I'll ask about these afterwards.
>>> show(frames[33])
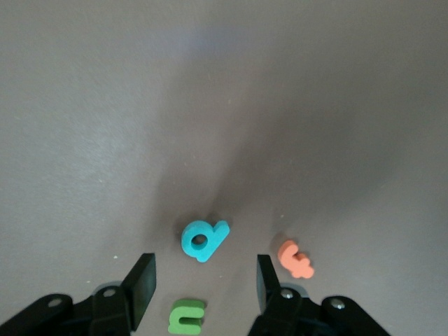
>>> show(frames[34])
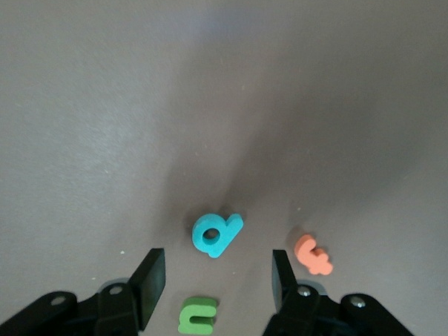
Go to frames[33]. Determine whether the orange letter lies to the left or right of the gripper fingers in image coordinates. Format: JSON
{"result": "right"}
